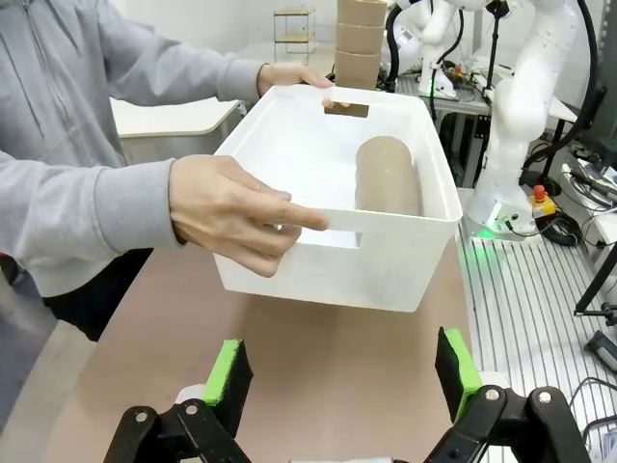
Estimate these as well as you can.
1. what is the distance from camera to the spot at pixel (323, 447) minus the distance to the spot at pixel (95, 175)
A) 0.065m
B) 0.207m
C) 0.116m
C
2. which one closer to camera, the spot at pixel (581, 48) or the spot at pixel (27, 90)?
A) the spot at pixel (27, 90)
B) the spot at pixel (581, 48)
A
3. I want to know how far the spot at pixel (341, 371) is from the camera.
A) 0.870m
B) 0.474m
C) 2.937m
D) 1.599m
B
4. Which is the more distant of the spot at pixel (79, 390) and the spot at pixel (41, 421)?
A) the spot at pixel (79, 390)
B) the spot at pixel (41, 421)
B
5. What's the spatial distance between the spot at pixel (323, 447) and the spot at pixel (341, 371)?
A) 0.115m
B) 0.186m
A
